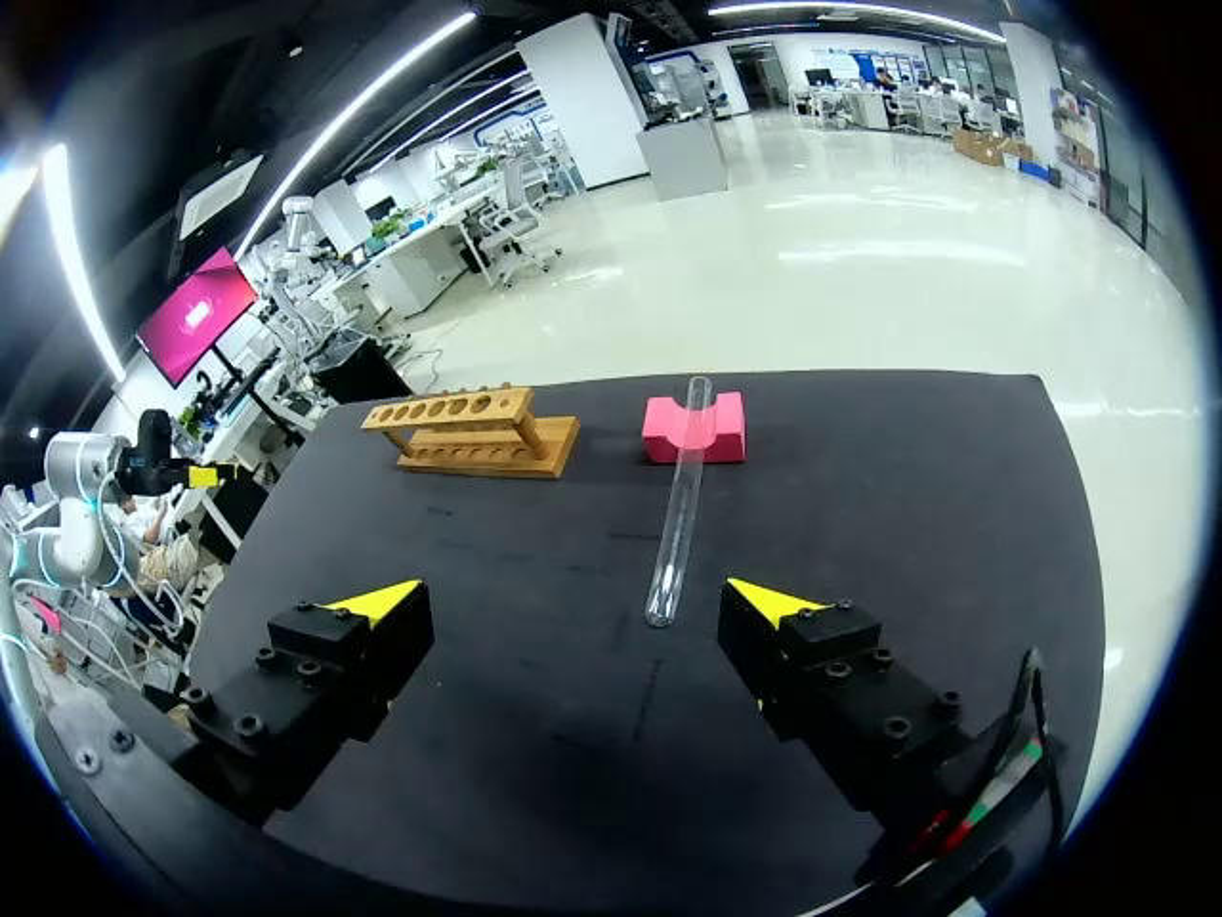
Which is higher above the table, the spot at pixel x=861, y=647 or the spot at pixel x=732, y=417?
It's the spot at pixel x=861, y=647.

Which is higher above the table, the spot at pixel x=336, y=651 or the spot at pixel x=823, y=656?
It's the spot at pixel x=336, y=651.

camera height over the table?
The camera is at 10.5 in.

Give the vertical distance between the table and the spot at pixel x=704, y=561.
It's 0.0 in up.

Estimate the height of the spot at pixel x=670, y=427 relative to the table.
Its height is 1.3 in.

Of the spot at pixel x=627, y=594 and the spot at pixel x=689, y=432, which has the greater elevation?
The spot at pixel x=689, y=432 is higher.

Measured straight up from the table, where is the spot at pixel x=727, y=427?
Its height is 1.4 in.

